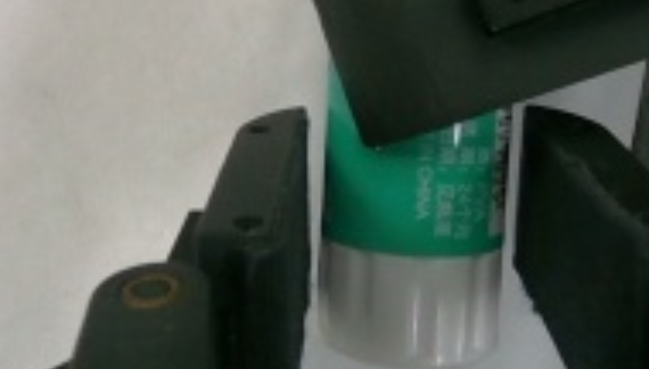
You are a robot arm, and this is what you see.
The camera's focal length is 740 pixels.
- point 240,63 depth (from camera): 0.158 m
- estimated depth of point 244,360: 0.074 m
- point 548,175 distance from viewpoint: 0.081 m
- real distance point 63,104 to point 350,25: 0.085 m
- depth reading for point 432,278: 0.084 m
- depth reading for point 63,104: 0.149 m
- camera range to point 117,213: 0.151 m
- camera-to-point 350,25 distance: 0.084 m
